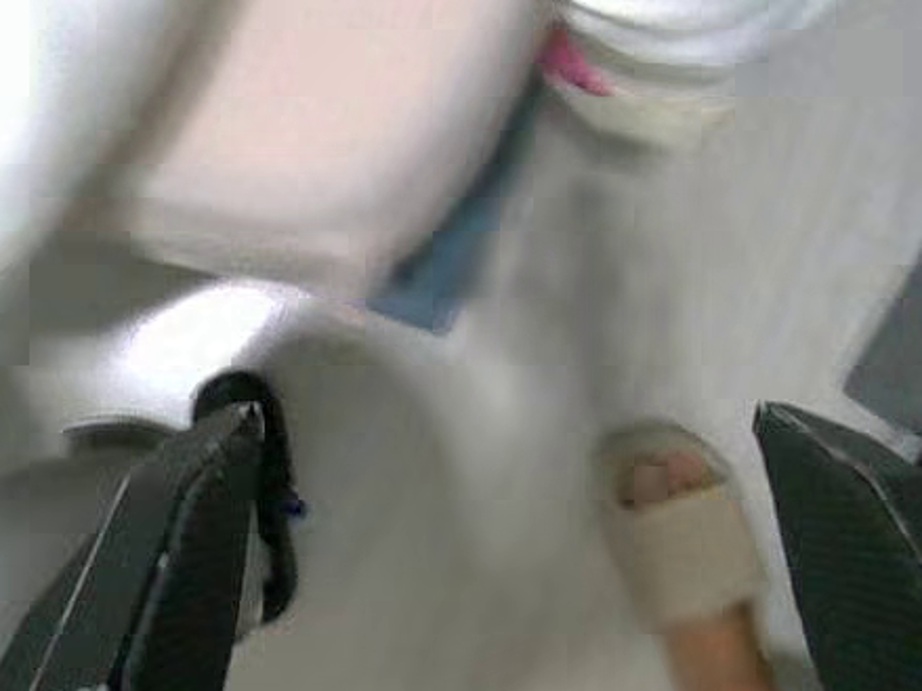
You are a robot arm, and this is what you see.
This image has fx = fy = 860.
Can you estimate how long the beige slipper seen at 687,553 is (millimeters)? Reply in plain English. Maybe 159mm.
What does the beige slipper seen at 687,553 measure across (millimeters)? Reply in plain English. Approximately 113mm.
Checking: how far is the beige slipper seen at 687,553 from my camera right now (millimeters)? Reply in plain English. About 700mm from the camera.
